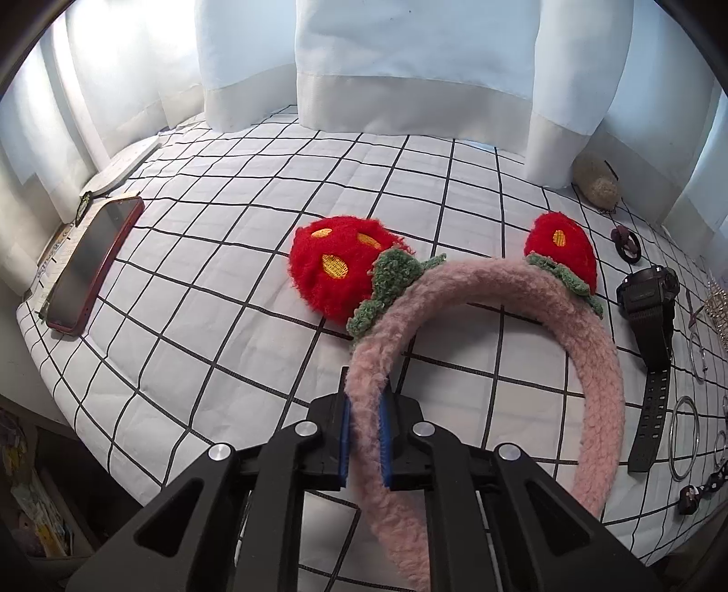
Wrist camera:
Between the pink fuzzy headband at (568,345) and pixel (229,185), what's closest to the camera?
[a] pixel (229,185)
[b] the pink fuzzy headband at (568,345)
b
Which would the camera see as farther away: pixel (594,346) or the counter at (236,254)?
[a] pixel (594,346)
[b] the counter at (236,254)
b
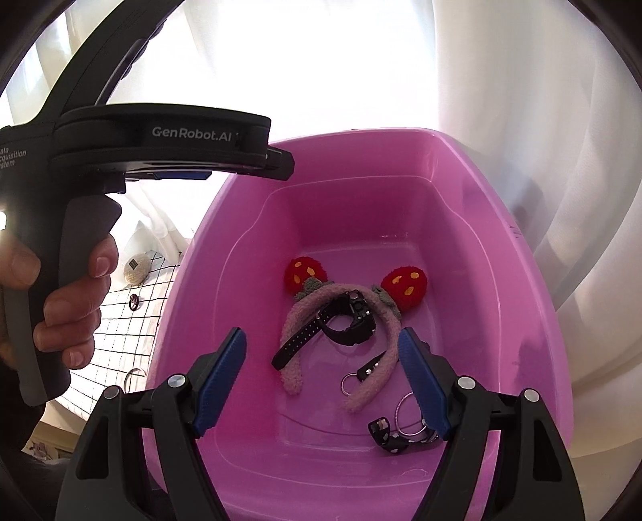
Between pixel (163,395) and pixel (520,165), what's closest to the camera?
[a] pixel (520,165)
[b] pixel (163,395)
b
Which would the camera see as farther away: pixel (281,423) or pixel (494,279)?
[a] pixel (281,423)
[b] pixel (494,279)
a
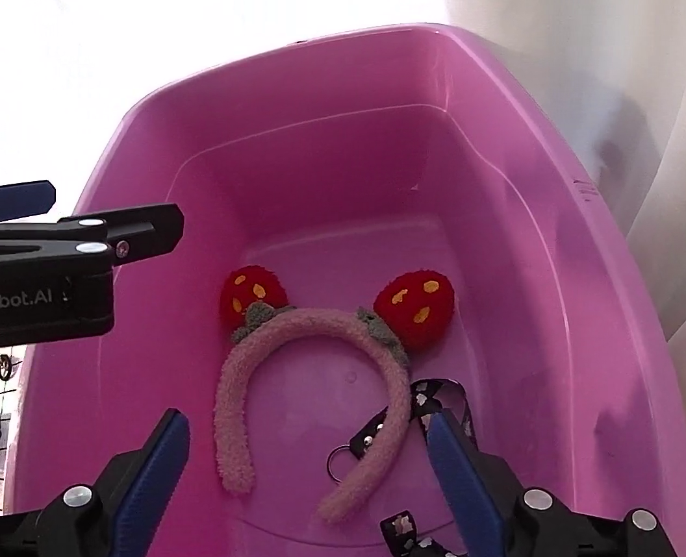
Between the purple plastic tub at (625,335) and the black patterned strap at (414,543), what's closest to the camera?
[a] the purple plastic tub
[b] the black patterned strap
a
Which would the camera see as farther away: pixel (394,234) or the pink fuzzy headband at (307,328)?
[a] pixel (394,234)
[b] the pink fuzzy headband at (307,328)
a
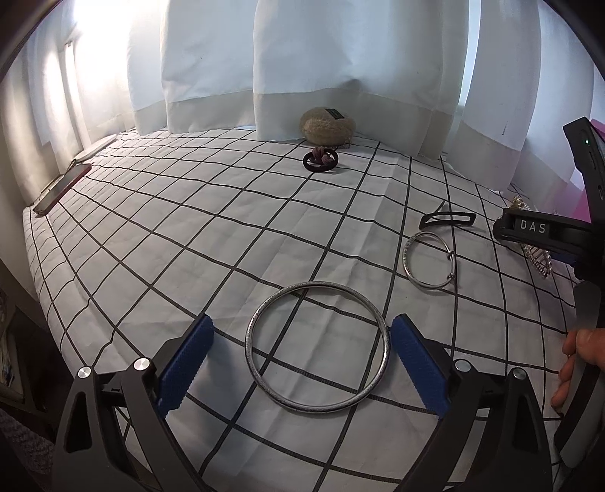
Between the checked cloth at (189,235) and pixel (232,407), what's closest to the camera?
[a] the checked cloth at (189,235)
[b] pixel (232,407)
b
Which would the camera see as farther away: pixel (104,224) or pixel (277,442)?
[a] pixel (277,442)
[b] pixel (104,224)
b
